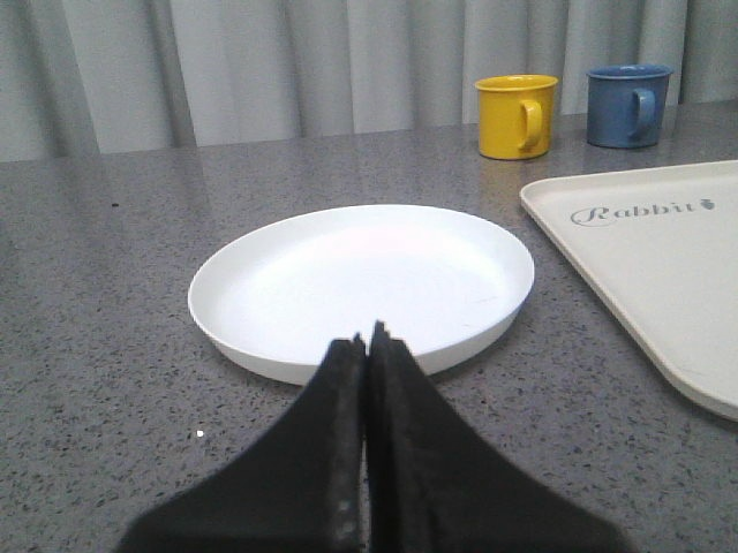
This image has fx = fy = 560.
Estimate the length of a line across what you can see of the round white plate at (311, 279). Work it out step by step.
Actual span ≈ 17.3 cm
Opposite edges: (190, 307), (533, 277)
Apparent span = √((533 − 190)² + (307 − 277)²) = 344 px
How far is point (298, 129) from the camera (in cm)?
71.6
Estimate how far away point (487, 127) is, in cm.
55.1
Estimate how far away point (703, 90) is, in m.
0.71
